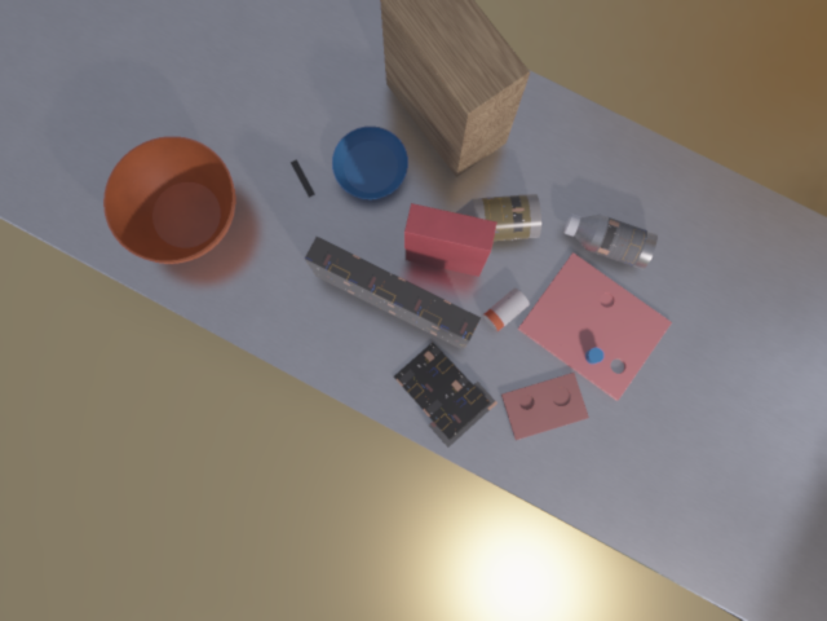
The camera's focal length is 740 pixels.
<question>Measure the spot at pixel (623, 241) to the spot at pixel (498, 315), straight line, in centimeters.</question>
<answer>~20.6 centimeters</answer>
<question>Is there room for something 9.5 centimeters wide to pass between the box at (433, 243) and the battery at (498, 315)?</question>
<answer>no</answer>
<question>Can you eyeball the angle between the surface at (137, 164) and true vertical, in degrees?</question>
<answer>~20 deg</answer>
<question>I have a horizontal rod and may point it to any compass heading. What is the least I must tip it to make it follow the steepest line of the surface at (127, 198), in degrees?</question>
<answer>~64 deg</answer>
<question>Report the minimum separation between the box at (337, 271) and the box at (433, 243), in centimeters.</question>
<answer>~4.7 centimeters</answer>
